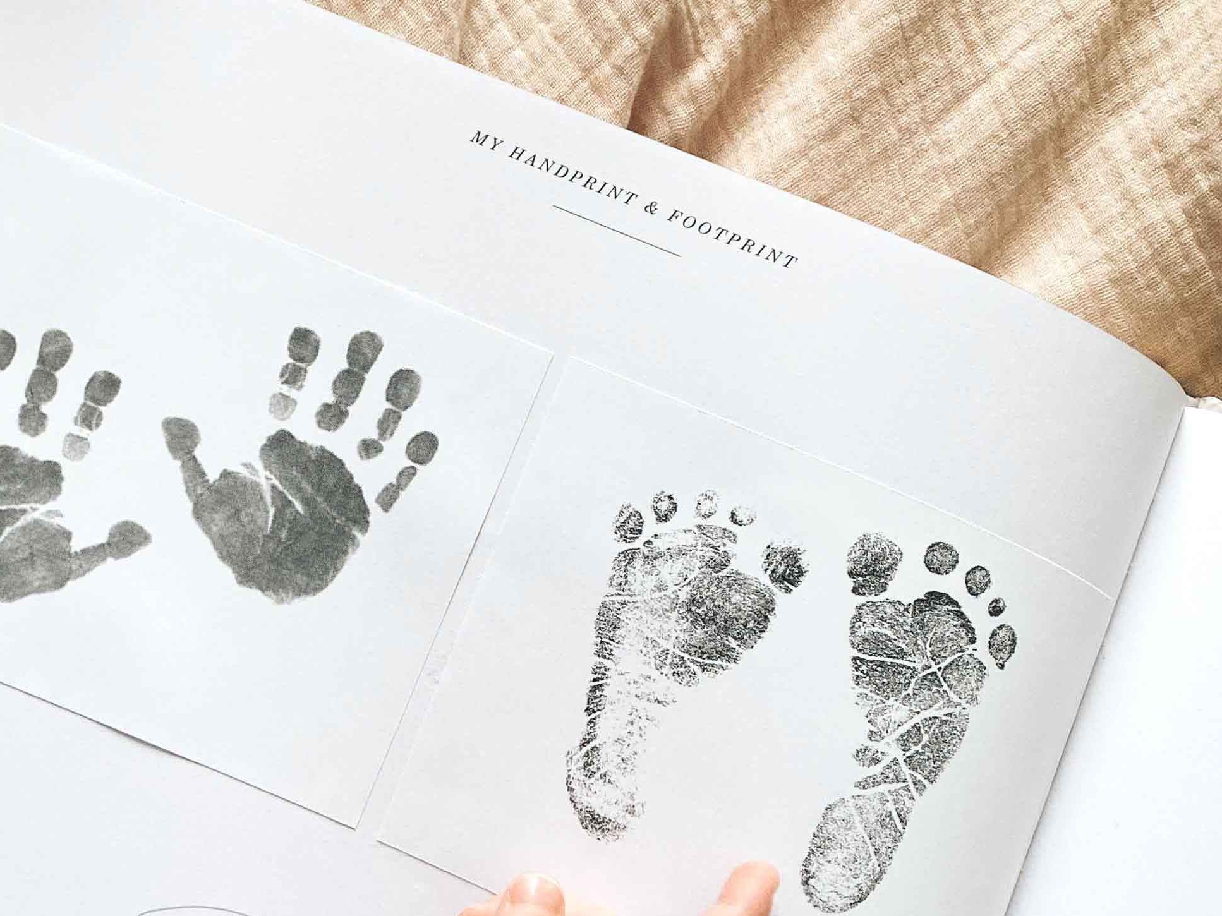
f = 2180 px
longest dimension the gray footprint @ 901,711
Around 3.1 in.
Compute the depth of the white paper square taped in book @ 162,472 in camera coordinates.
Around 17.9 in.
Not the length, the width: how wide is the gray handprint @ 301,478?
Around 2.2 in.
